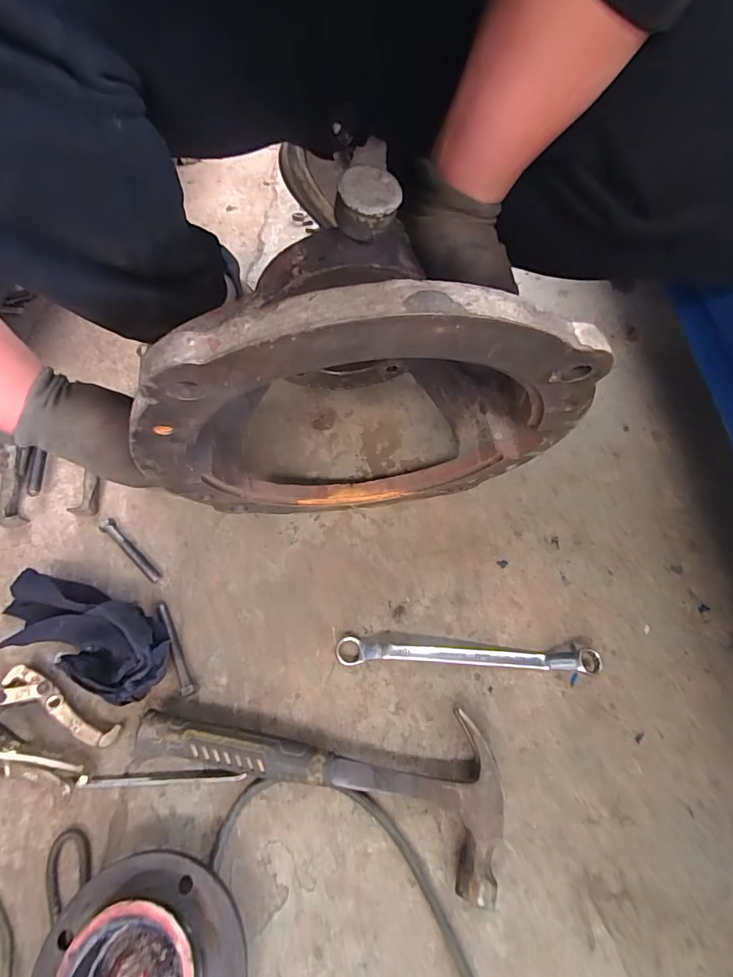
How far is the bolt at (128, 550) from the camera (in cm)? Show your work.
Edge pixels: (102, 520), (161, 581)
Actual size across the line of sight ≈ 9.4 cm
Size in the image = √((161 - 102)² + (581 - 520)²) = 85 px
Focal length ≈ 450 px
Distance from the camera = focal length · actual size / size in the image = 450 · 9.4 / 85 = 49.8 cm
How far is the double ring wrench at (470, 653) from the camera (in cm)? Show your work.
Edge pixels: (334, 648), (600, 656)
Actual size across the line of sight ≈ 26.7 cm
Size in the image = √((600 - 334)² + (656 - 648)²) = 266 px
Distance from the camera = focal length · actual size / size in the image = 450 · 26.7 / 266 = 45.2 cm
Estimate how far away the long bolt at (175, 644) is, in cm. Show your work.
Edge pixels: (163, 602), (191, 697)
Actual size across the line of sight ≈ 10.0 cm
Size in the image = √((191 - 163)² + (697 - 602)²) = 99 px
Distance from the camera = focal length · actual size / size in the image = 450 · 10.0 / 99 = 45.5 cm
